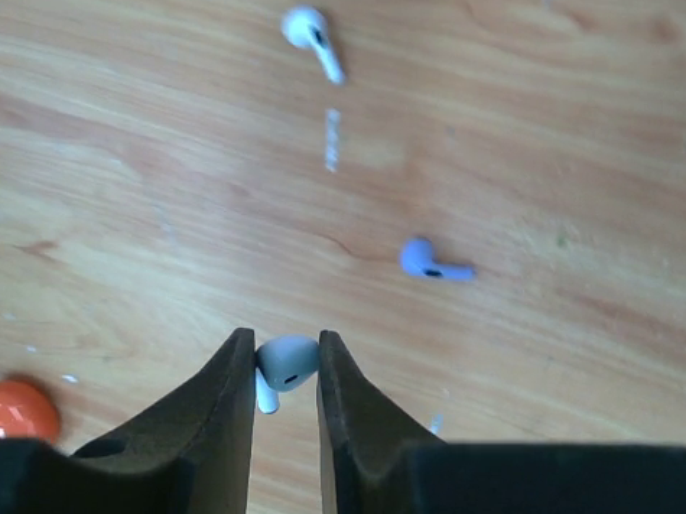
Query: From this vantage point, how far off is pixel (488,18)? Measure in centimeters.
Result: around 23.0 centimeters
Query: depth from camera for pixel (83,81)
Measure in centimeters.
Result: around 25.6 centimeters
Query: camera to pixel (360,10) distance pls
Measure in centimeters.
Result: around 23.6 centimeters
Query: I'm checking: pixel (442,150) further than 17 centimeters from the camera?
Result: yes
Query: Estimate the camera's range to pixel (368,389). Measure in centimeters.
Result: around 10.3 centimeters
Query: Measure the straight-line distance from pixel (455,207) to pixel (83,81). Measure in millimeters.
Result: around 180 millimeters
